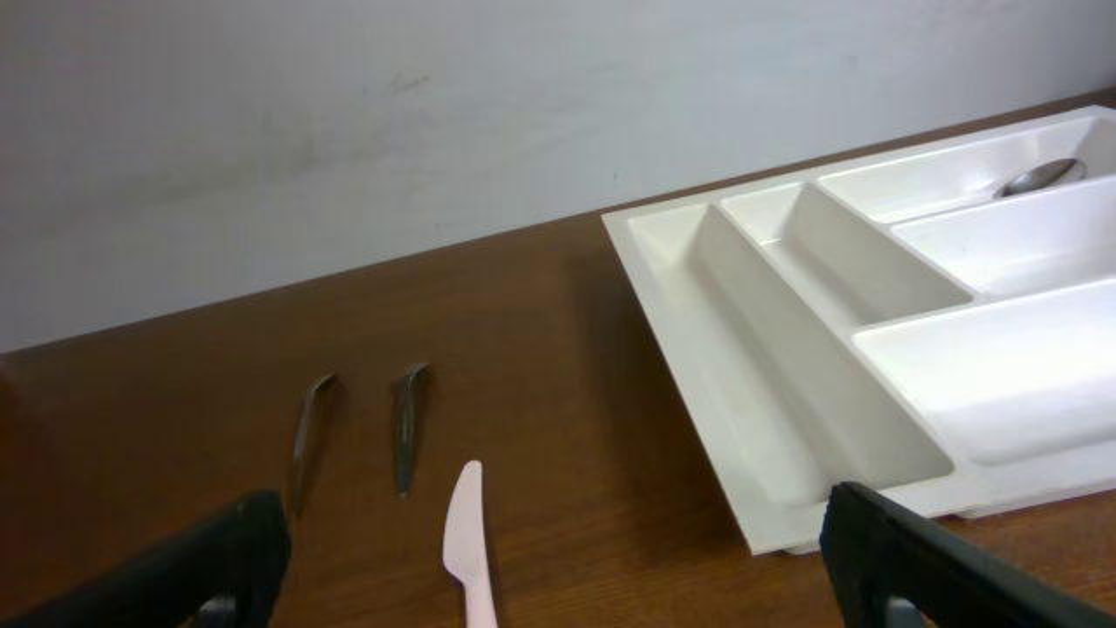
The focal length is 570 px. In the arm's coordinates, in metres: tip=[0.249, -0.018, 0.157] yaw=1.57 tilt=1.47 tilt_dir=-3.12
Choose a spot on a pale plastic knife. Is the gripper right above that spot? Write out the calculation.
Pale plastic knife: at (462, 543)
Going straight down, the gripper lands: below the image
Error right in the image ≈ -0.081 m
Error up in the image ≈ 0.121 m
Image right, in the arm's axes = (cos(yaw), sin(yaw)) = (cos(1.57), sin(1.57)) = (0.001, 1.000)
Image up, in the arm's axes = (-sin(yaw), cos(yaw)) = (-1.000, 0.001)
Move = error right × image right + error up × image up = -0.081 × (0.001, 1.000) + 0.121 × (-1.000, 0.001) = (-0.121, -0.081) m
Goal = tip + move = (0.249, -0.018) + (-0.121, -0.081) = (0.128, -0.099) m
Distance to move = √((-0.121)² + (-0.081)²) = 0.146 m
Lined up (within 0.02 m)? 0.146 ≥ 0.02, so no
